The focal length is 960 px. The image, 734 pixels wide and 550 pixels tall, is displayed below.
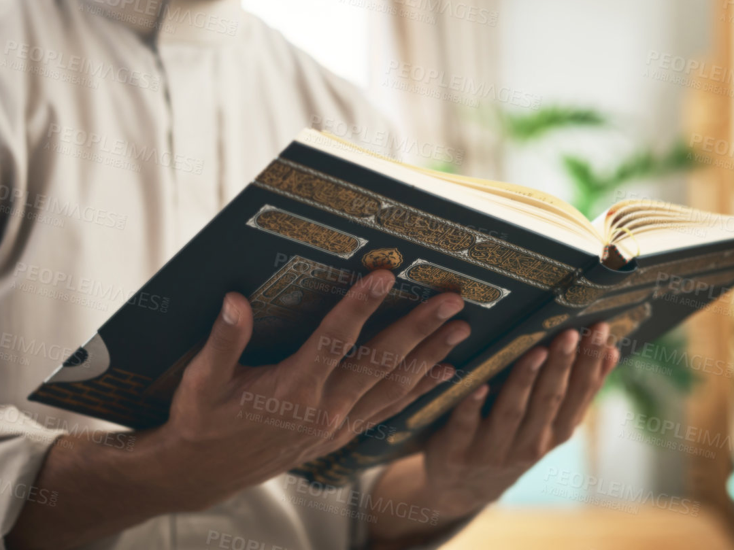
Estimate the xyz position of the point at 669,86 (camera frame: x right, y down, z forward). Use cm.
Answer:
(131, -82, 417)

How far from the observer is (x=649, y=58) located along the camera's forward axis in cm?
420

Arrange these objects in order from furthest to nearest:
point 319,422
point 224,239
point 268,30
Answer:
point 268,30 → point 319,422 → point 224,239

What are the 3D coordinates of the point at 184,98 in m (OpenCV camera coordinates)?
(-0.19, -0.19, 1.01)

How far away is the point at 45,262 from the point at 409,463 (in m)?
0.44

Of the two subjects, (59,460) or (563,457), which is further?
(563,457)

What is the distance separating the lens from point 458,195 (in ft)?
1.95

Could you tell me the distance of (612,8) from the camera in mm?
4249

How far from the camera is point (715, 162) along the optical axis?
12.5ft

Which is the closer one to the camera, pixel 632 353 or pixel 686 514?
pixel 632 353

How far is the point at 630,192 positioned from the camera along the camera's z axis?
3681 mm

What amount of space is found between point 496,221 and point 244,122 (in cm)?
53

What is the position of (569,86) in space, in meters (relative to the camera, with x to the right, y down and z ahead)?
(0.88, -0.82, 4.20)

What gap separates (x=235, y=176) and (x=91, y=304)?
22 centimetres

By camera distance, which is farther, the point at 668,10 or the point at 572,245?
the point at 668,10

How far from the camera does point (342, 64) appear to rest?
366 centimetres

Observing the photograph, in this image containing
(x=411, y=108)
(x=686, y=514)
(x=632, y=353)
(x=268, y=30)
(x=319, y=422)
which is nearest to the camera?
(x=319, y=422)

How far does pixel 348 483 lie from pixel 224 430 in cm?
30

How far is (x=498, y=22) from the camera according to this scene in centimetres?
412

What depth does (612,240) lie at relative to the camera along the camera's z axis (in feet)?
2.29

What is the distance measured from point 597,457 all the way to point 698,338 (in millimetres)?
967

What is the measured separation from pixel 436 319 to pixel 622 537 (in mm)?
2056

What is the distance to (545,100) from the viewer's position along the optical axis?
4.15 metres
